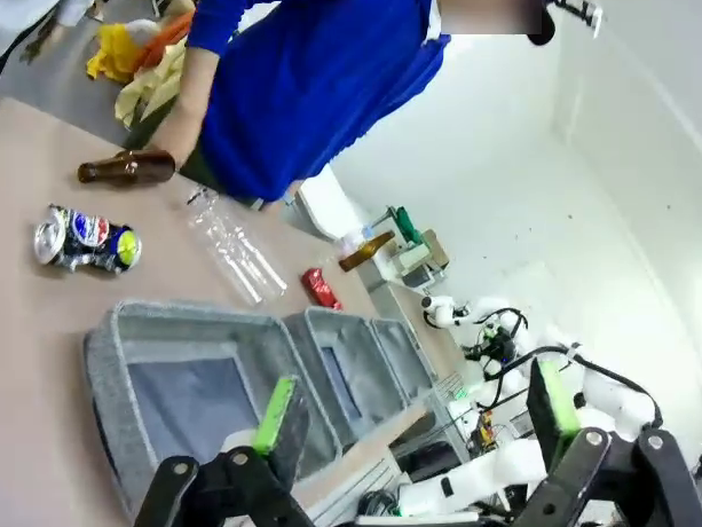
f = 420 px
**Could you check which is nearer to the camera, pixel 108,54 or pixel 507,422?**
pixel 108,54

**How far away does pixel 669,204 sit from the point where this was shot (m)?**
2.59

**Give me the depth of pixel 368,456. In m, please.**
0.75

**From this vantage point, how far off is pixel 638,324 (m)?**
2.95

**What's the camera depth reading for pixel 403,257 (m)?**
2.46

**What's the range from the camera to pixel 664,377 (m)?**
2.74

**Can you measure pixel 669,204 to pixel 638,324 (m)?**
1.06

